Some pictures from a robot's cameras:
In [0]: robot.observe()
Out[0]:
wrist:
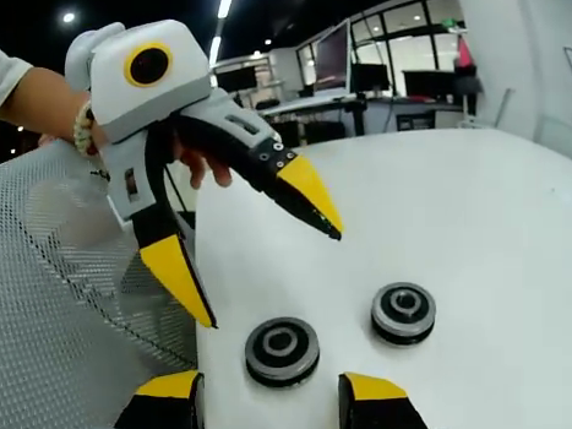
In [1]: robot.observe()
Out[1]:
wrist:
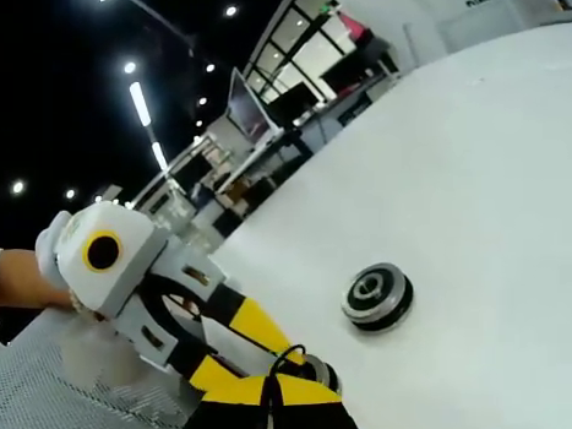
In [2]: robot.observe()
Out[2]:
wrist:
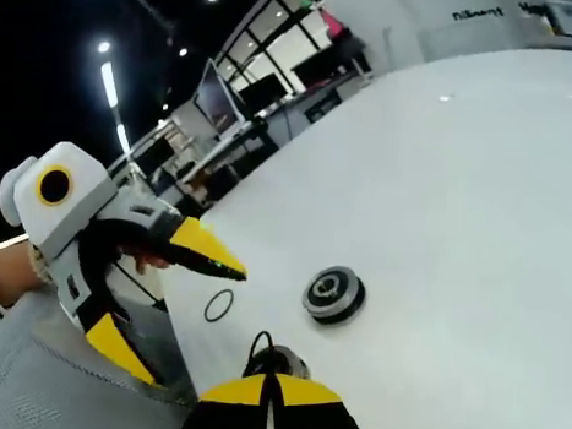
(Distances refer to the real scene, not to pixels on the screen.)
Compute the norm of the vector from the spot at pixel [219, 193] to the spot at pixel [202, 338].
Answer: 363.4 cm
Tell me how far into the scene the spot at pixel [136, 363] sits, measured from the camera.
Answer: 11.0 cm
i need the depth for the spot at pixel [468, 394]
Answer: 7.7 cm
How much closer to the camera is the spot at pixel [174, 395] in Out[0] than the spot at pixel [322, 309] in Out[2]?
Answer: 8.5 cm
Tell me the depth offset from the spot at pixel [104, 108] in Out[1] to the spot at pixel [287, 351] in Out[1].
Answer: -233.5 cm
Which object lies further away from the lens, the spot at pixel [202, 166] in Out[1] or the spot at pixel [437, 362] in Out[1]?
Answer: The spot at pixel [202, 166] in Out[1]
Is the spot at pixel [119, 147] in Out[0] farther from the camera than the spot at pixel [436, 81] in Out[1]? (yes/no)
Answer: No
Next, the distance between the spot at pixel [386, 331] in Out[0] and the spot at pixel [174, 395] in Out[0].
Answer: 11.7 cm
